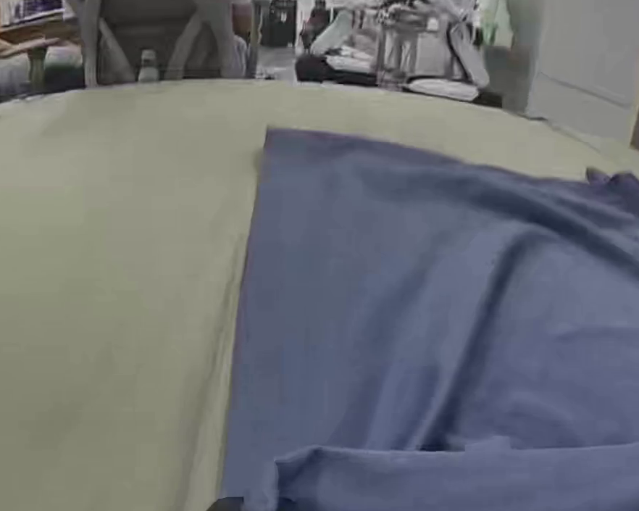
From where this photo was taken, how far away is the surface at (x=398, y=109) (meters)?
approx. 0.739 meters
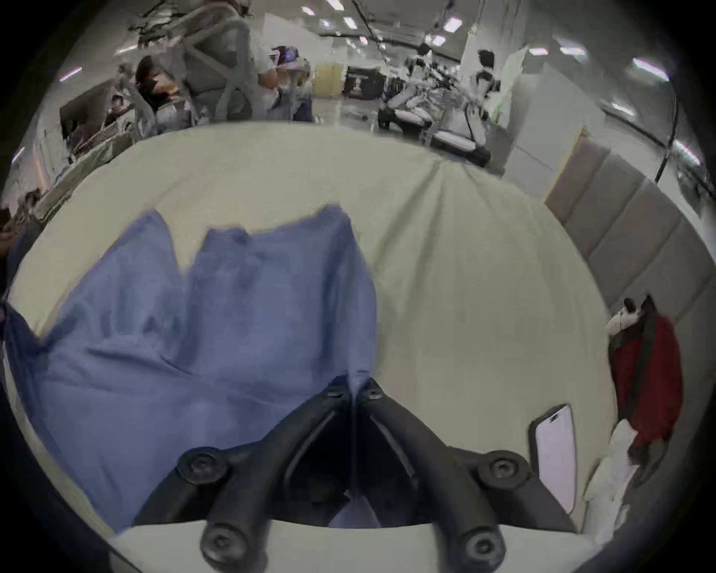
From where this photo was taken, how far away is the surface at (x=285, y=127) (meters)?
approx. 0.504 meters
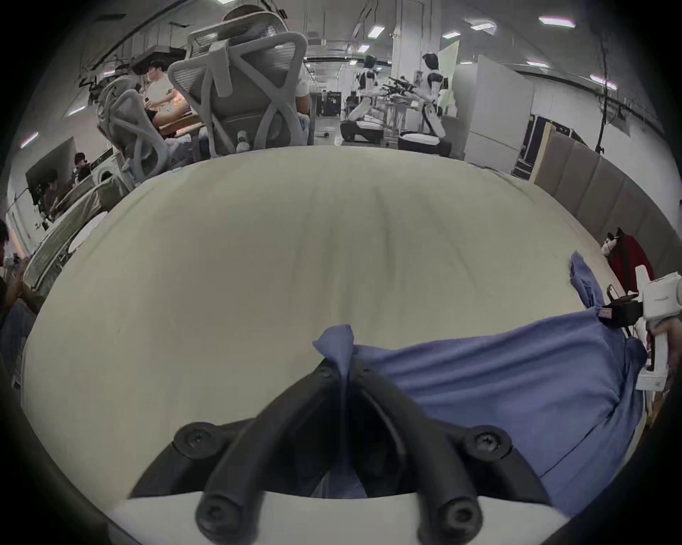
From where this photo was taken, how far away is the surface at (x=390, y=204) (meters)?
approx. 0.312 meters
